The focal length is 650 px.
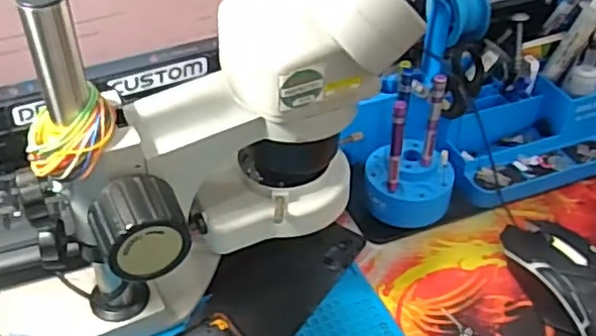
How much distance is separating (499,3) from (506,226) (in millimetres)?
217

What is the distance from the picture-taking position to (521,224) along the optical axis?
56.9cm

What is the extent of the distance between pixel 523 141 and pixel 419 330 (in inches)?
9.01

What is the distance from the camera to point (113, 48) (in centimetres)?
47.7

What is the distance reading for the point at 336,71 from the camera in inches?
14.55

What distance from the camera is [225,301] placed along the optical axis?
1.656 feet

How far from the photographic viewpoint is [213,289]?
513mm

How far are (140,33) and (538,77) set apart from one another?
367 millimetres

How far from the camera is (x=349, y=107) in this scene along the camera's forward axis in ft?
1.324

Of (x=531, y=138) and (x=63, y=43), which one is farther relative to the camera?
(x=531, y=138)

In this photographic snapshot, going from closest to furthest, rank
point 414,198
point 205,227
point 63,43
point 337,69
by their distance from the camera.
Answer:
point 63,43, point 337,69, point 205,227, point 414,198

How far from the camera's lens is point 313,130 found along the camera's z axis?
398 millimetres

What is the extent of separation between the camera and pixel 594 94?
0.604 metres

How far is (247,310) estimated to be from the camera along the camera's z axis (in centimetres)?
50.1

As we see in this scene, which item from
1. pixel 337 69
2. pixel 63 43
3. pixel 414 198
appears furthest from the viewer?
pixel 414 198

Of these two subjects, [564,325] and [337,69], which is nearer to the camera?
[337,69]

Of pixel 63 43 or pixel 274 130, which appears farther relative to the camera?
pixel 274 130

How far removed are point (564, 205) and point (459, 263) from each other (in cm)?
12.3

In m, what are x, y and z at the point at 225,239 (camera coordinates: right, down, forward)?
(-0.049, 0.048, 0.432)

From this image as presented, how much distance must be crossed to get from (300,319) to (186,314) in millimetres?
88

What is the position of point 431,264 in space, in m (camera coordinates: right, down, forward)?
(0.111, 0.081, 0.548)

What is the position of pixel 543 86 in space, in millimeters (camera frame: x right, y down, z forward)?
(226, -75, 621)

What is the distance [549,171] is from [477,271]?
125mm
